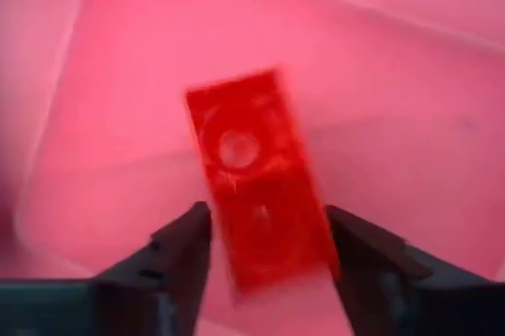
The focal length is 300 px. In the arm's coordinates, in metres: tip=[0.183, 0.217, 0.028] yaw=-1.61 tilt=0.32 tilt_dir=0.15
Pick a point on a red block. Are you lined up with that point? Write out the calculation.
Red block: at (274, 224)
Going straight down, the gripper lands at: (266, 223)
Gap right in the image ≈ 0.003 m
Gap up in the image ≈ 0.003 m
Image right, in the arm's axes = (cos(yaw), sin(yaw)) = (cos(-1.61), sin(-1.61)) = (-0.039, -0.999)
Image up, in the arm's axes = (-sin(yaw), cos(yaw)) = (0.999, -0.039)
Move = gap right · image right + gap up · image up = 0.003 · (-0.039, -0.999) + 0.003 · (0.999, -0.039) = (0.003, -0.003) m
New position = tip + move = (0.183, 0.217) + (0.003, -0.003) = (0.186, 0.214) m
Distance to move = √(0.003² + (-0.003)²) = 0.004 m
Lined up (within 0.02 m)? 0.004 < 0.02, so yes
